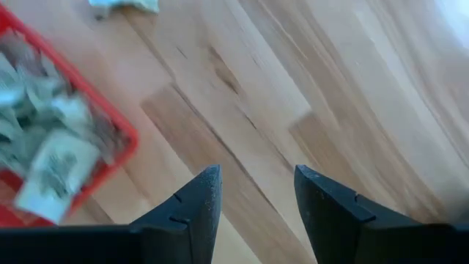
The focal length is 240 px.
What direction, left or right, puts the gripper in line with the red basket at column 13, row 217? left
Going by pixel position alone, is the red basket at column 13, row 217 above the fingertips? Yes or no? no
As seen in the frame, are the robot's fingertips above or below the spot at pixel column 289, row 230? above
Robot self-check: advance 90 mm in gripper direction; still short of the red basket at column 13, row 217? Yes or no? no
